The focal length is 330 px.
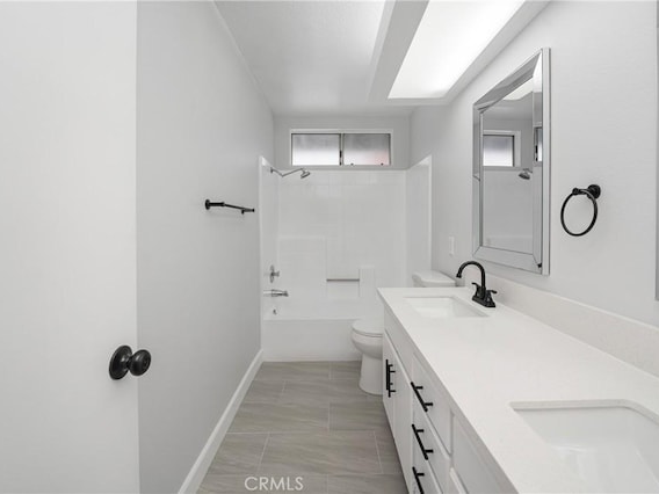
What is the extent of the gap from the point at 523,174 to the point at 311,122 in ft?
8.90

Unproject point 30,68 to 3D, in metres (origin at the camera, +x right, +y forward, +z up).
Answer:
(-0.44, 0.47, 0.26)

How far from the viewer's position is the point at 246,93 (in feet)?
8.28

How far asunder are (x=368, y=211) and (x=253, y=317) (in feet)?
6.11

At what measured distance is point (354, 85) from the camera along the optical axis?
285 centimetres

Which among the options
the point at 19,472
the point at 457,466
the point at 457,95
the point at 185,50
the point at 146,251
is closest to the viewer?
the point at 19,472

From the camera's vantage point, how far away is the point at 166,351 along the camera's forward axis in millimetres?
1351

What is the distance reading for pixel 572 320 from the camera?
46.7 inches

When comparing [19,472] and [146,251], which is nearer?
[19,472]

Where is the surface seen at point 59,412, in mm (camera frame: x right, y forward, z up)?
(-441, 530, -270)

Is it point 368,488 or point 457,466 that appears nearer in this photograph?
point 457,466

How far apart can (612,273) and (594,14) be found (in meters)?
0.88

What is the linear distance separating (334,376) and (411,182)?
7.21 feet

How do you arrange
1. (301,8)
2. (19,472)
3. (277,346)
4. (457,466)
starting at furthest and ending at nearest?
(277,346)
(301,8)
(457,466)
(19,472)

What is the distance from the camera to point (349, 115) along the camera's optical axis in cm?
368

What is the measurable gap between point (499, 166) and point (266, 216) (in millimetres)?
2111

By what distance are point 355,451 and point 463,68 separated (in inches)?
90.4

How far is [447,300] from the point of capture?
6.19 feet

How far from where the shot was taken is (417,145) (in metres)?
3.41

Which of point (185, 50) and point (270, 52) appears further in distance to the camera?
point (270, 52)

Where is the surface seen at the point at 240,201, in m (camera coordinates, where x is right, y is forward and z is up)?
(-0.65, 2.38, 0.34)

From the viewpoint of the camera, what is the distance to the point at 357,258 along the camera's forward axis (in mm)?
3876

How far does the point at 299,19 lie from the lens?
76.4 inches
